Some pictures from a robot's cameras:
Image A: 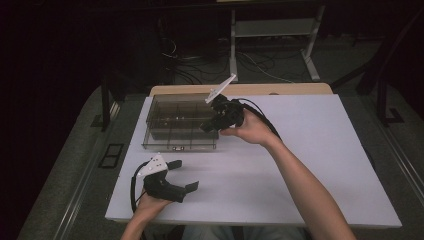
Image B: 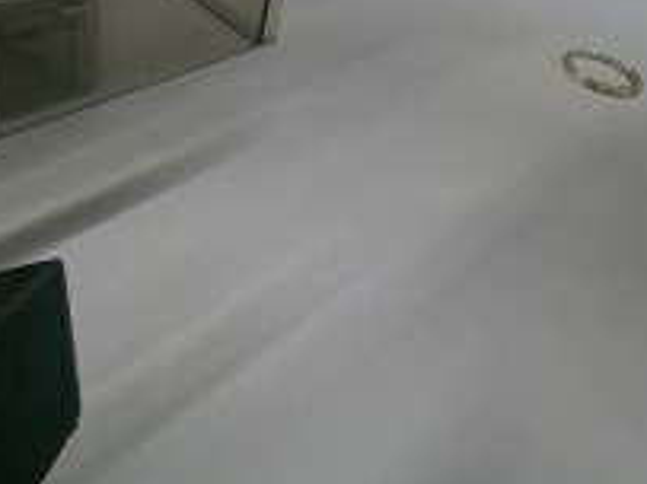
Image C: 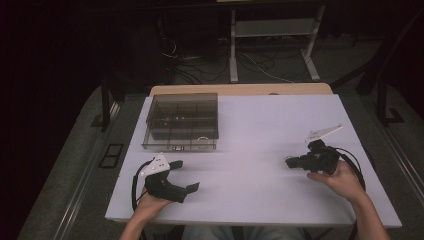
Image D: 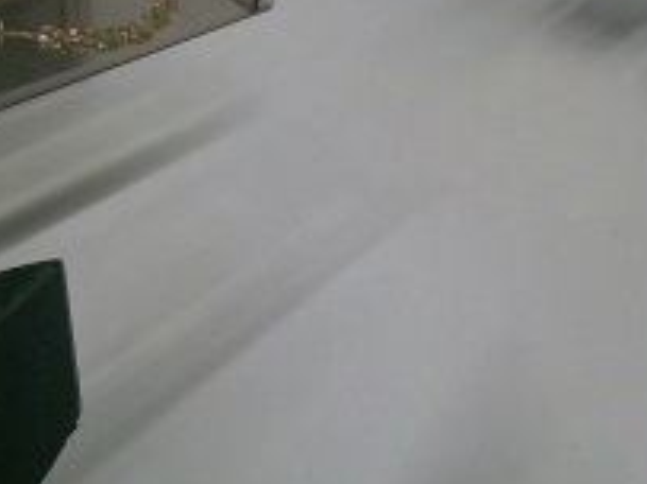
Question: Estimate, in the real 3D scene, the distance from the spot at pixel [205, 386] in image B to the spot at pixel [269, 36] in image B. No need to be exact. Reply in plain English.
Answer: Taking depth into account, the spot at pixel [205, 386] in image B and the spot at pixel [269, 36] in image B are 0.09 m apart.

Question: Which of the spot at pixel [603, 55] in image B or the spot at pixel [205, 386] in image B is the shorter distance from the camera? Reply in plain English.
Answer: Checking the spot at pixel [603, 55] in image B against the spot at pixel [205, 386] in image B, the one with less depth is the spot at pixel [205, 386] in image B.

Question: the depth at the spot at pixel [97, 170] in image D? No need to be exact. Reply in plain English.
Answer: In camera coordinates, the spot at pixel [97, 170] in image D has a depth of 0.22 m.

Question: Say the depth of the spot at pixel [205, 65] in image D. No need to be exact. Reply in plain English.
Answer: From where the picture was taken, the spot at pixel [205, 65] in image D is about 0.27 m away.

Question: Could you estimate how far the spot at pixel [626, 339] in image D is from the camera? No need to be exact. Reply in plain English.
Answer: The estimated depth of the spot at pixel [626, 339] in image D from the camera is 0.21 m.

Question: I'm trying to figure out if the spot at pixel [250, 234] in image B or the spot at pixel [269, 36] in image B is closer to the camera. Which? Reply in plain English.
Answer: Depth-wise, of the spot at pixel [250, 234] in image B and the spot at pixel [269, 36] in image B, the nearer is the spot at pixel [269, 36] in image B.

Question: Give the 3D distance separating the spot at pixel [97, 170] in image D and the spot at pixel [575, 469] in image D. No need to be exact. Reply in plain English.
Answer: The estimated distance from the spot at pixel [575, 469] in image D to the spot at pixel [97, 170] in image D is 0.17 m.

